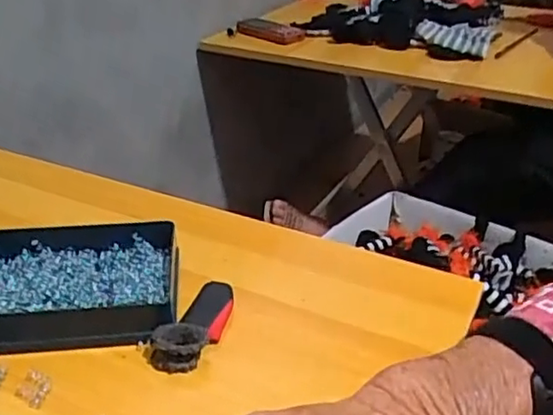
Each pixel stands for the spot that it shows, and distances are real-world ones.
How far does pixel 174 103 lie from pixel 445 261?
23.10 inches

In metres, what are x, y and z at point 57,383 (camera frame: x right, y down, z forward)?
(-0.137, 0.110, 0.394)

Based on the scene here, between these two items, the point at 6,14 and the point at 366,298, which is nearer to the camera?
the point at 366,298

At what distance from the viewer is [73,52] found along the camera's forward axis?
1.02 metres

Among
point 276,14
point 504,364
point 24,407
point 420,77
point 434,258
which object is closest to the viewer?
point 504,364

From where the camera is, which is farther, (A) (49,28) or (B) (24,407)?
(A) (49,28)

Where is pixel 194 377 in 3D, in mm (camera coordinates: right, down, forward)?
(-53, 109, 403)

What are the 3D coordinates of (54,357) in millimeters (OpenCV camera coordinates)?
(-145, 98, 412)

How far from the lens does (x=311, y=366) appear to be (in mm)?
408

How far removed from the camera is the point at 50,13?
0.94m

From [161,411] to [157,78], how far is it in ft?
2.69

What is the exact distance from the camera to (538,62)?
110.6 cm

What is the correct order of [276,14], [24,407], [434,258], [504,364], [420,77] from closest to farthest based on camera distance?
1. [504,364]
2. [24,407]
3. [434,258]
4. [420,77]
5. [276,14]

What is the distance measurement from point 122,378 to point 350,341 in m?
0.15

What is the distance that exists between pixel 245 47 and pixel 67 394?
80.8 cm

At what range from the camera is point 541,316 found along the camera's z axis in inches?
12.45

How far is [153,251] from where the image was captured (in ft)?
1.64

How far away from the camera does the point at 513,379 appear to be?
0.29 m

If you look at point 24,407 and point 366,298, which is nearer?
point 24,407

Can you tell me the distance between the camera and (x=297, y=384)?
1.310 feet

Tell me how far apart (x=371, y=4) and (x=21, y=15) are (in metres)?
0.62

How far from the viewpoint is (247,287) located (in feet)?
1.57

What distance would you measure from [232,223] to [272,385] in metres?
0.19
